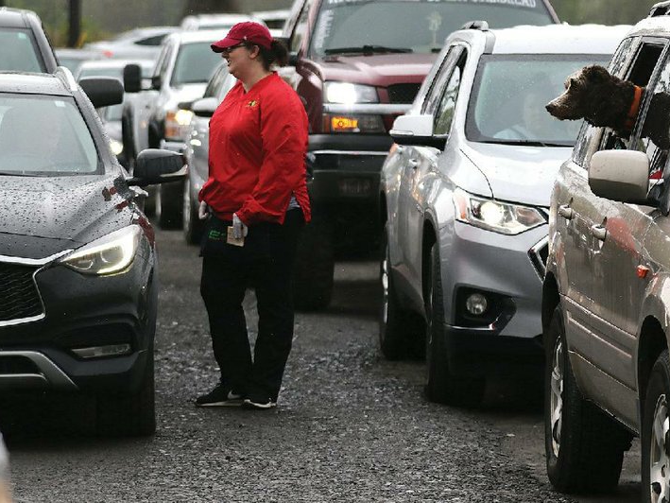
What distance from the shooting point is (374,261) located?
32.0m

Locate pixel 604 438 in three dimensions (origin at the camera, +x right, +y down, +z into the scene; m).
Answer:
(0.97, 0.67, 12.97)

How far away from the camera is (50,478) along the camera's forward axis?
13.8m

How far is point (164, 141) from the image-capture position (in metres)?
37.3

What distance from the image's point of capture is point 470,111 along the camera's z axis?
727 inches

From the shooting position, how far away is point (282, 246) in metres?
17.1

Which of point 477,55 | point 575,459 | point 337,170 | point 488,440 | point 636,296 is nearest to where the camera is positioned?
point 636,296

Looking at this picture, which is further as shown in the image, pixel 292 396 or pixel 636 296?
pixel 292 396

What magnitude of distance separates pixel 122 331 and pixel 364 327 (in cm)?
881

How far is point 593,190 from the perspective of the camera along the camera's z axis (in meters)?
10.7

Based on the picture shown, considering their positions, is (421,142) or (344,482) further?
(421,142)

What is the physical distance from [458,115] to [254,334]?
16.3ft

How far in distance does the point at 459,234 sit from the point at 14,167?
2.09m

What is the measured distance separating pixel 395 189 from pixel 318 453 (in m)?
5.68

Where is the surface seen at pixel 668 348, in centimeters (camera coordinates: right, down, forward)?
(89, 26, 961)

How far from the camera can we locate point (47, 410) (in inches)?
665

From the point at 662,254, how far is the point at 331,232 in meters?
14.2

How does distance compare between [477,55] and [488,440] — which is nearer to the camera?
[488,440]

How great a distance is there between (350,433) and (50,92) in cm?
274

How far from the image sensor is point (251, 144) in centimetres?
1678

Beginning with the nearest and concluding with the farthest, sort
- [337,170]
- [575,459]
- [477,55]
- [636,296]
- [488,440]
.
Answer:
[636,296]
[575,459]
[488,440]
[477,55]
[337,170]

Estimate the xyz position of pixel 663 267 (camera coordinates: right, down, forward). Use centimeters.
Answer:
(92, 4, 1007)

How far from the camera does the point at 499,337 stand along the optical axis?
16.4 meters
